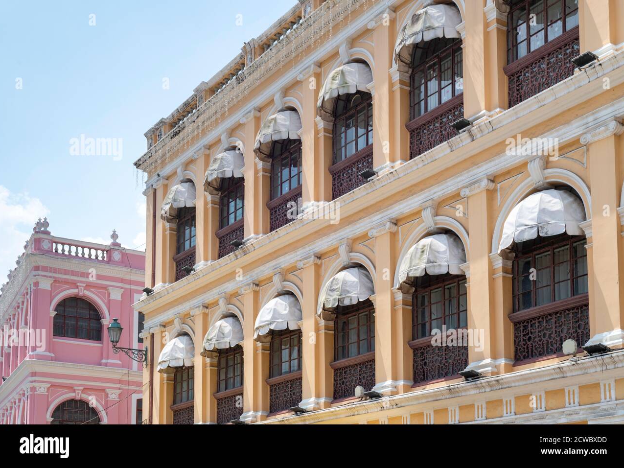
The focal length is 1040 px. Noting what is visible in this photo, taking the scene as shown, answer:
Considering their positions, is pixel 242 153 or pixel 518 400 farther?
pixel 242 153

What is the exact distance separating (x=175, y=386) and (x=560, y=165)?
11.4 meters

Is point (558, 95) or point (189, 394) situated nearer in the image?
point (558, 95)

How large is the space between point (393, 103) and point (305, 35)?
3.05 meters

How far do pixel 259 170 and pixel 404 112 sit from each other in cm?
424

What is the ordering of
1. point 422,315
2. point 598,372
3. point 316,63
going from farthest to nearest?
point 316,63 → point 422,315 → point 598,372

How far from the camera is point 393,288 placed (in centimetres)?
1481

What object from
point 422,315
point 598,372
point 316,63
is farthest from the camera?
point 316,63

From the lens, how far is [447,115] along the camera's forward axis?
1461 centimetres

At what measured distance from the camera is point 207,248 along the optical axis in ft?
66.8

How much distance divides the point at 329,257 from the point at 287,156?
2.74 metres

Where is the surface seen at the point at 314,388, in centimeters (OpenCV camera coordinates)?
(4, 243, 1628)

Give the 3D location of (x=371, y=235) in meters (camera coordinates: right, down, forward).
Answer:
(0.89, 0.02, 15.50)

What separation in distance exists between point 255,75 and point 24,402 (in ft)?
52.9

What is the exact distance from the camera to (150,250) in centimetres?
2288

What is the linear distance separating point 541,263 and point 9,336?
83.1 ft

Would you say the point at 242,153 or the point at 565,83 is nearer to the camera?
the point at 565,83

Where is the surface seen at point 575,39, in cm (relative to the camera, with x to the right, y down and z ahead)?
(319, -235, 1256)

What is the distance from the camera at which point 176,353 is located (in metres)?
20.2

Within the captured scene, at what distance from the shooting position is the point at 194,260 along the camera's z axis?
21.2 m

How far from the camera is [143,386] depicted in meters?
22.1

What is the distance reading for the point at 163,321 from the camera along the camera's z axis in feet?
70.9

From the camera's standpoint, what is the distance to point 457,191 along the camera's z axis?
13.9m
